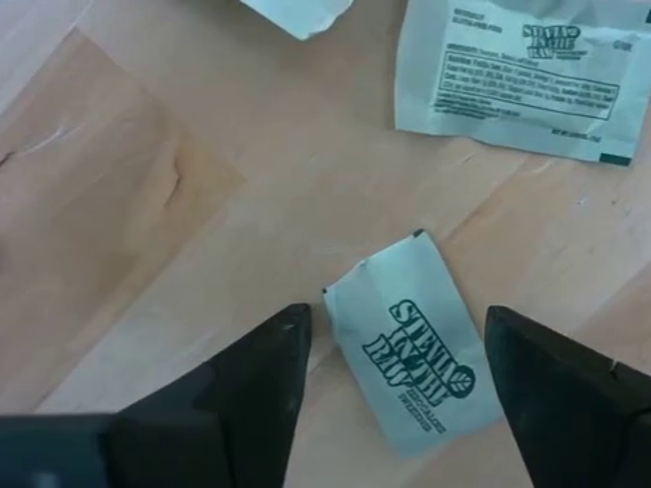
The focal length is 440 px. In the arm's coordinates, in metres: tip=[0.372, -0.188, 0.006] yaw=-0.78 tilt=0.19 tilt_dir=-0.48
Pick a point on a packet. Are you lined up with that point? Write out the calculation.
Packet: pixel (526, 73)
Spot straight below the gripper: (397, 323)
Gap right in the image ≈ 0.025 m
Gap up in the image ≈ 0.059 m
Image right, in the arm's axes = (cos(yaw), sin(yaw)) = (cos(-0.78), sin(-0.78)) = (0.711, -0.703)
Image up, in the arm's axes = (-sin(yaw), cos(yaw)) = (0.703, 0.711)
Move = gap right × image right + gap up × image up = 0.025 × (0.711, -0.703) + 0.059 × (0.703, 0.711) = (0.059, 0.024) m
Target = tip + move = (0.372, -0.188) + (0.059, 0.024) = (0.431, -0.164) m
Length of the move = √(0.059² + 0.024²) = 0.064 m
Lined up (within 0.02 m)? 0.064 ≥ 0.02, so no
